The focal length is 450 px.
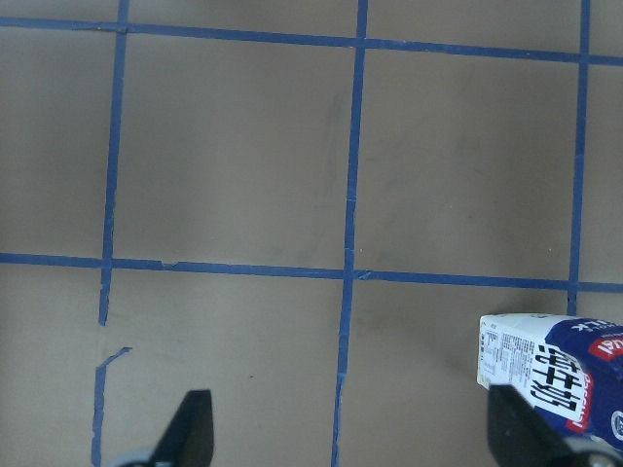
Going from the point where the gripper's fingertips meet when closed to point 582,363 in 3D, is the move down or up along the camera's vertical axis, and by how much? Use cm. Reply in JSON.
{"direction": "down", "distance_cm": 3.6}

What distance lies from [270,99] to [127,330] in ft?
0.905

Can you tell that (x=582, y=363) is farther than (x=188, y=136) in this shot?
No

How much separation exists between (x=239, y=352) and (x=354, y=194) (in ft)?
0.658

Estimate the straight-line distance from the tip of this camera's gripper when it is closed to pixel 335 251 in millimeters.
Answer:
308

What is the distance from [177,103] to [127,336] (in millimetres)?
241

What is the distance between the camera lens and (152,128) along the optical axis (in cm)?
45.8

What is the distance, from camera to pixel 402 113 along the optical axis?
467mm

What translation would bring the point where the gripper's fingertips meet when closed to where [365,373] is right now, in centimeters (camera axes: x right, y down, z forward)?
(4.2, 8.6, 30.7)

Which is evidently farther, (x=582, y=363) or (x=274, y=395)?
(x=274, y=395)

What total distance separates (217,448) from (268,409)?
0.213ft

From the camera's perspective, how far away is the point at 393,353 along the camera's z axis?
0.468 m

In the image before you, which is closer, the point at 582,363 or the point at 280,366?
the point at 582,363

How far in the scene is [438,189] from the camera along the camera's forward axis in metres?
0.469

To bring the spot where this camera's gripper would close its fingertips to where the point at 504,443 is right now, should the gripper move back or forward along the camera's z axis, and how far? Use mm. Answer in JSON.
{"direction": "back", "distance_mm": 27}

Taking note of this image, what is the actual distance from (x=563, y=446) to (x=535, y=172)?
16.39 inches

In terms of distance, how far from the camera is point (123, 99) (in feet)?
1.500

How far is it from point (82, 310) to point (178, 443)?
399 millimetres

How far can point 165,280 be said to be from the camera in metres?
0.460

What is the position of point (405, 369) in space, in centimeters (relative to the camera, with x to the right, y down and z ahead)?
(9.5, 14.1, 46.9)

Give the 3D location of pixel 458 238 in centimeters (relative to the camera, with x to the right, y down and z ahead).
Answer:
(15.0, 0.5, 47.0)

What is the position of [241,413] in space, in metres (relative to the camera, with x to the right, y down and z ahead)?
(-0.073, 0.184, 0.463)

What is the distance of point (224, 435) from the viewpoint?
0.462 meters

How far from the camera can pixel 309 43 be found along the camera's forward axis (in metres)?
0.463

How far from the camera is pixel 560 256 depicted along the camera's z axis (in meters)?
0.474
